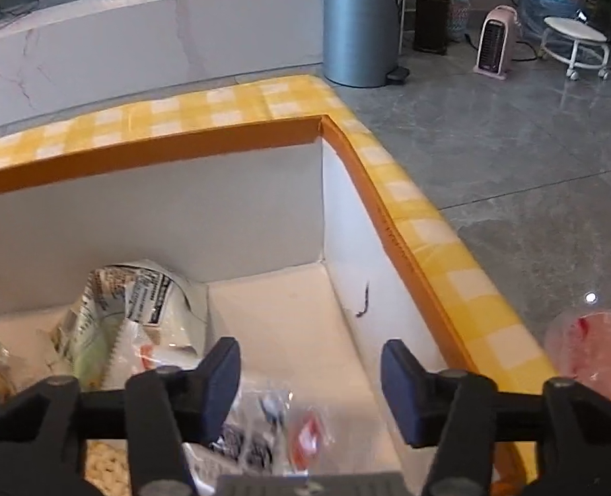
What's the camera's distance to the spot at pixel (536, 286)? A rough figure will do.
34 inches.
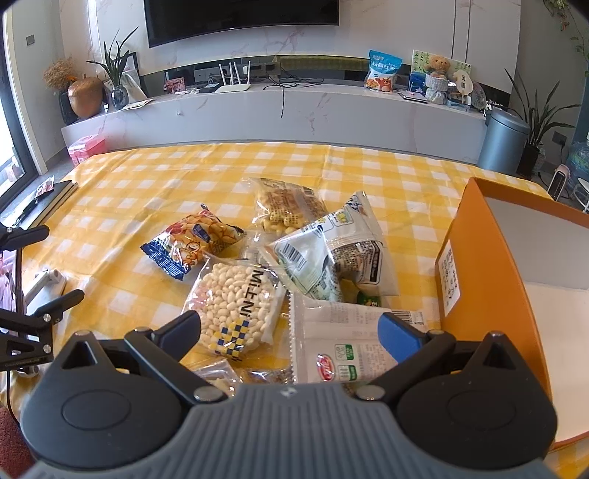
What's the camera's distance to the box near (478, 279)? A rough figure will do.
6 inches.
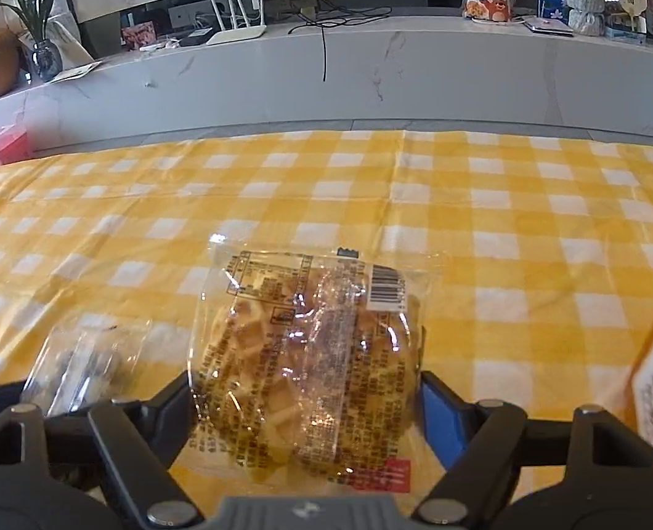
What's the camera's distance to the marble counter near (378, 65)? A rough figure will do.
51 inches.
